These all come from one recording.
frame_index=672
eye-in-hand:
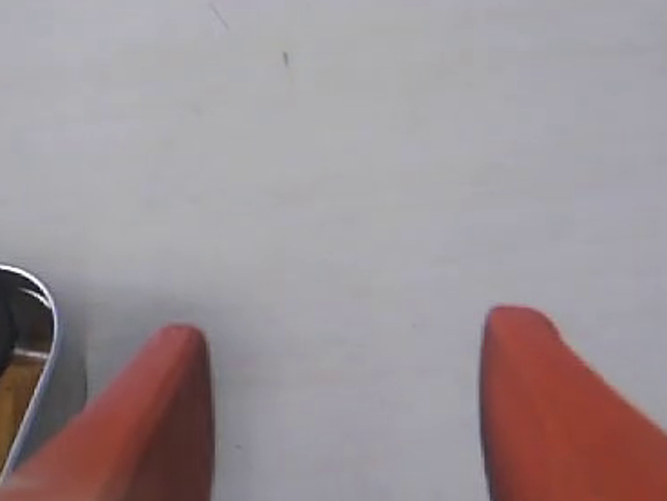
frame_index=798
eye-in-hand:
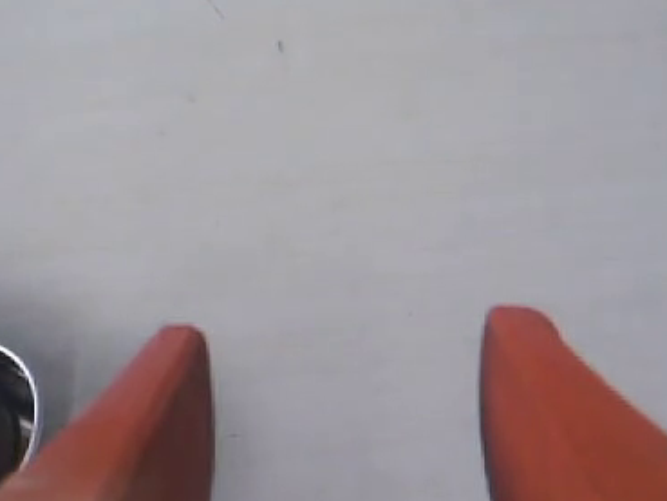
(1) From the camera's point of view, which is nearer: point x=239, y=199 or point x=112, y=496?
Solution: point x=112, y=496
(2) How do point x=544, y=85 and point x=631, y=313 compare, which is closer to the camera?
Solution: point x=631, y=313
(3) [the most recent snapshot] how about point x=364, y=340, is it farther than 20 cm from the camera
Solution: yes
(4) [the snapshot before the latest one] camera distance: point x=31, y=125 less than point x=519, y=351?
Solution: no
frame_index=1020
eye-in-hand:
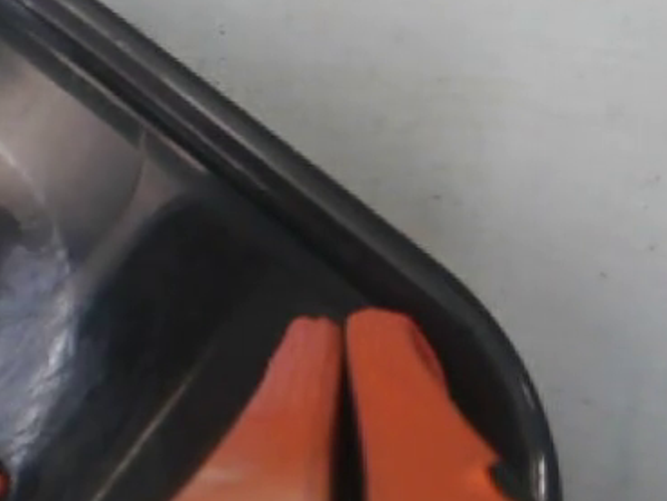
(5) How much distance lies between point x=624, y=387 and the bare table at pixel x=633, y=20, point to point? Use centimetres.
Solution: 8 cm
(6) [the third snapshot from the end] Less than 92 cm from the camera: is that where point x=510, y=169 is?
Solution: yes
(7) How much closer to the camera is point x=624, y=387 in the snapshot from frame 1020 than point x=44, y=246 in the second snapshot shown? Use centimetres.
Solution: 27 cm
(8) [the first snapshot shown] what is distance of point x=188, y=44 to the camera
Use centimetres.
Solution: 52 cm
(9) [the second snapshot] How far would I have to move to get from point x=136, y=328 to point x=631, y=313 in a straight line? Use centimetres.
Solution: 23 cm
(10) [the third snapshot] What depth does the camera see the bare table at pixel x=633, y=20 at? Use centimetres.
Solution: 20 cm
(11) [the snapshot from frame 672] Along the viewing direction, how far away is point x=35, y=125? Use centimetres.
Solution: 51 cm
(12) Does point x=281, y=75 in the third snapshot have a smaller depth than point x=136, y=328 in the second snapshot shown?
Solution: yes
